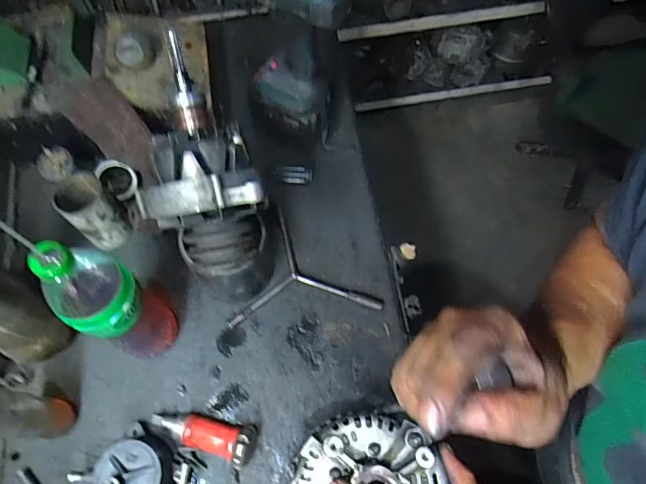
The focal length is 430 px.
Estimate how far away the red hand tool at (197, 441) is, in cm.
53.4
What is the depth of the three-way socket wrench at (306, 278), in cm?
63.1
